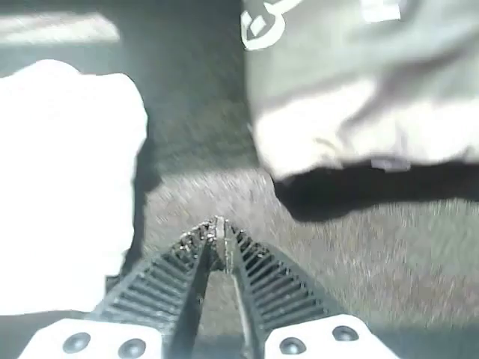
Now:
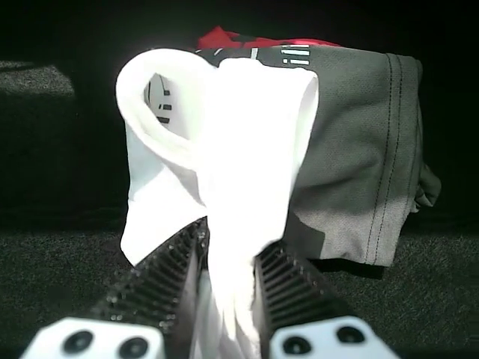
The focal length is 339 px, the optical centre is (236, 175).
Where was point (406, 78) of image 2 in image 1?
out of view
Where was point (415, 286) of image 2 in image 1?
out of view
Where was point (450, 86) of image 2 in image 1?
out of view
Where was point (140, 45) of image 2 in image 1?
out of view
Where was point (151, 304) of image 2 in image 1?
on the gripper
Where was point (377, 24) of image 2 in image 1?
out of view
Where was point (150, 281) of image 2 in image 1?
on the gripper
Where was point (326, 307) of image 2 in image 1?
on the gripper
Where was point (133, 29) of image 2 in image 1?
out of view
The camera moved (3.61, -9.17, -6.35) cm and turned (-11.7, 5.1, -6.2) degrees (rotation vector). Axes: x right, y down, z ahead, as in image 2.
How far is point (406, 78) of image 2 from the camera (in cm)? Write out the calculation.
Same point in image 1: out of view, so can't triangulate
Estimated depth: about 22.7 cm
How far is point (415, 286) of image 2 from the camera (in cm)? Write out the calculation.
Same point in image 1: out of view, so can't triangulate
Estimated depth: about 29.6 cm
